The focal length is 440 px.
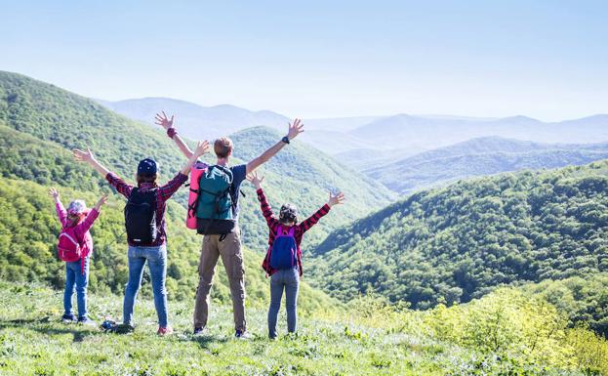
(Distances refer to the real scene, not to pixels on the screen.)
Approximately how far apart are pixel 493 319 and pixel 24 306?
30.6 metres

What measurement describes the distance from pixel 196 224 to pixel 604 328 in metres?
81.1

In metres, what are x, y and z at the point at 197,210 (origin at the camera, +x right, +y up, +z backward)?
(-1.75, -0.37, -7.22)

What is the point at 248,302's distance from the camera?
14797 millimetres

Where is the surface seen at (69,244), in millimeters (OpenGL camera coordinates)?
(-4443, -1074, -8336)

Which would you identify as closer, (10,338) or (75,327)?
(10,338)

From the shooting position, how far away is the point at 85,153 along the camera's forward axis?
8.02 metres

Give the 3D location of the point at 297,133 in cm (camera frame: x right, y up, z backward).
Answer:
(-12, 99, -800)

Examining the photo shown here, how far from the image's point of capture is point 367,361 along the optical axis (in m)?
7.63

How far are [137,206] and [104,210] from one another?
73093mm

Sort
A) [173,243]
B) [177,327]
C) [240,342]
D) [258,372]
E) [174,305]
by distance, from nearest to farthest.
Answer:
[258,372]
[240,342]
[177,327]
[174,305]
[173,243]

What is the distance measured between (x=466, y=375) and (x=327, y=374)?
2.53 meters

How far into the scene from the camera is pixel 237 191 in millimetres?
7605

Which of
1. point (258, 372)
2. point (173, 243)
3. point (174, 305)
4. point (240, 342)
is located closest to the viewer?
point (258, 372)

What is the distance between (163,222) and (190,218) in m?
0.57

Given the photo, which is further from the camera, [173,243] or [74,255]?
[173,243]

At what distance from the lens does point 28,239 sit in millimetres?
55156

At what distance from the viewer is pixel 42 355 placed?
20.7ft

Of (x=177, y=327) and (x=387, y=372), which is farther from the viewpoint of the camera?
(x=177, y=327)

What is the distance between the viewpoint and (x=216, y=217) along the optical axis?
23.7 feet

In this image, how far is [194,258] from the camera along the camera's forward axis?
77875 mm

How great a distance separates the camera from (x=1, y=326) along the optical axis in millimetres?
7688

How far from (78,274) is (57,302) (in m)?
3.23
